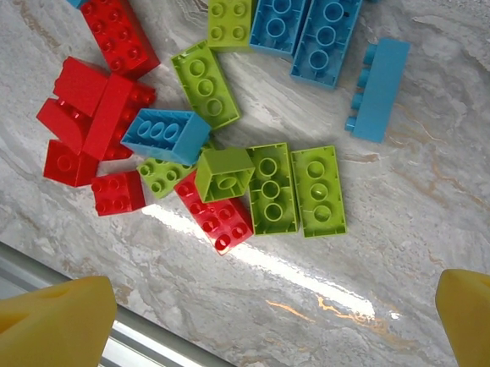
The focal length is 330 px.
Tell me how far into the scene the small red four-stud plastic brick at (117, 191) sits, measured from the camera. I need it in cm. Number only.
=> 25.8
Tell me how far into the scene the red lego at (112, 19) sits, measured from the camera. I need it in cm. Number only.
=> 24.9
Tell me how far into the scene the small lime brick at (224, 172) sits, measured from the camera. I need it in cm. Number only.
=> 20.6
Quick check: width of the small lime brick at (224, 172) in cm? Number only.
=> 3.8
Quick check: how far is the small red four-stud plastic brick at (117, 191) from the red lego at (112, 19) in cm? Number only.
=> 13.1
